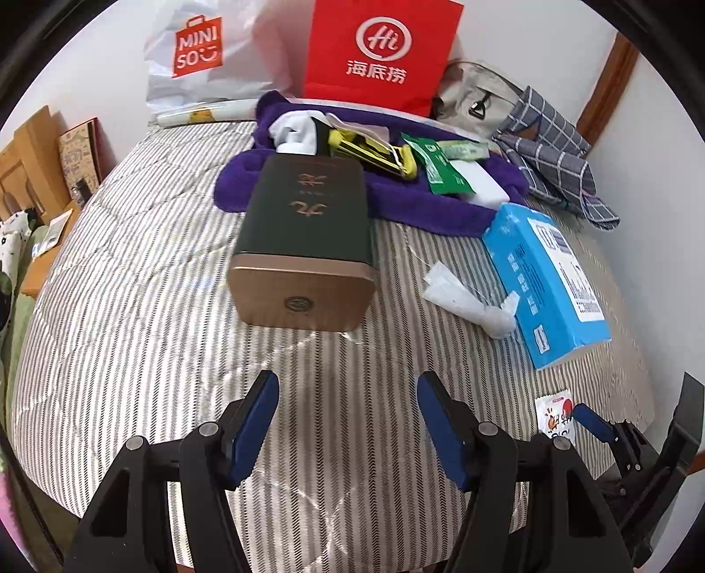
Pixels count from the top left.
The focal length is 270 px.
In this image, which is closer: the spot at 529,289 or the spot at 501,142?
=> the spot at 529,289
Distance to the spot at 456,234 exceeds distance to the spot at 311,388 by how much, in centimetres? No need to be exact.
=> 9 centimeters
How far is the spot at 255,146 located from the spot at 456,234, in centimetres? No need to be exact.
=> 23 centimeters
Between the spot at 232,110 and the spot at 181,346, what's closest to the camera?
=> the spot at 181,346
